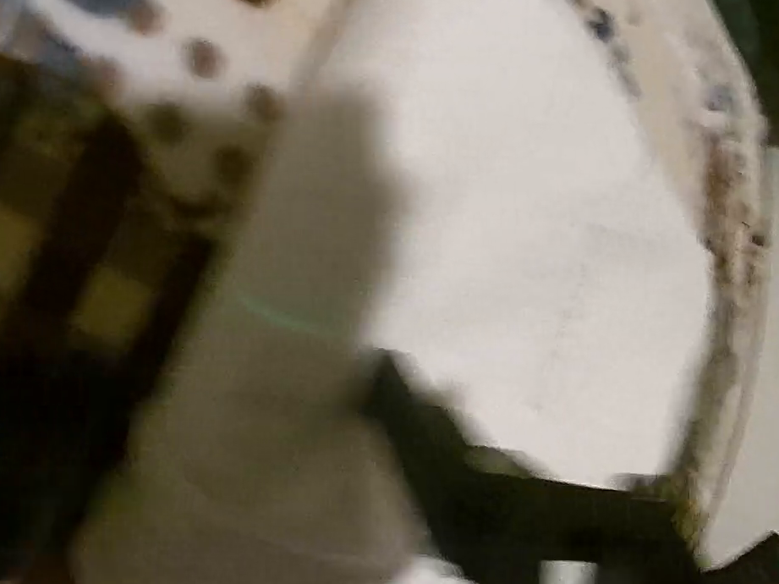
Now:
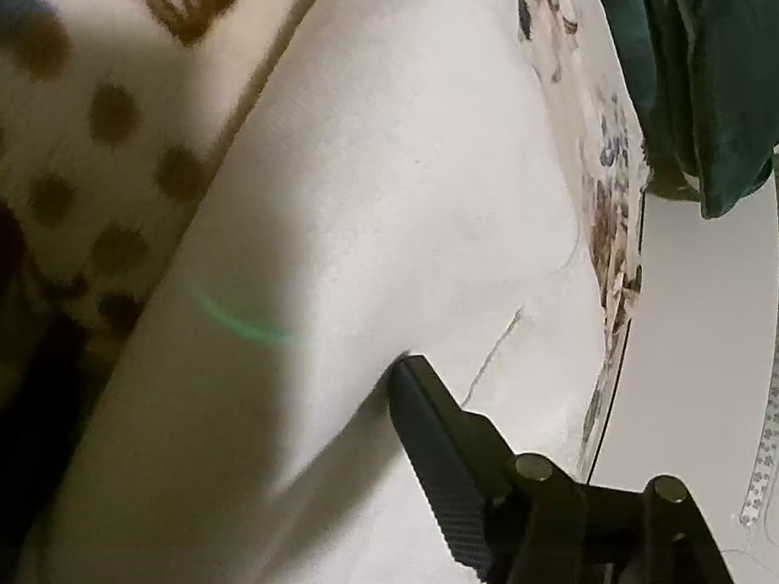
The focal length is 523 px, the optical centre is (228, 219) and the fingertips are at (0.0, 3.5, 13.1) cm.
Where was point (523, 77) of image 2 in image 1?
[558, 10]
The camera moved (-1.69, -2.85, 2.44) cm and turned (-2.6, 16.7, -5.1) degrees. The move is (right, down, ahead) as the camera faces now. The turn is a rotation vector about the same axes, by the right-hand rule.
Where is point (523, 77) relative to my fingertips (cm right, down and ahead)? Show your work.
Match in image 1: (558, 10)
Lens distortion: too large to triangulate
Depth by eye ≈ 14.3 cm
Right of the camera ≈ 9.4 cm
Down from the camera ≈ -4.5 cm
Offset = (right, down, depth) - fingertips = (9.4, -4.5, 14.3) - (0.0, 3.5, 13.1) = (9.4, -8.0, 1.2) cm
Would the fingertips close on that exact spot? no
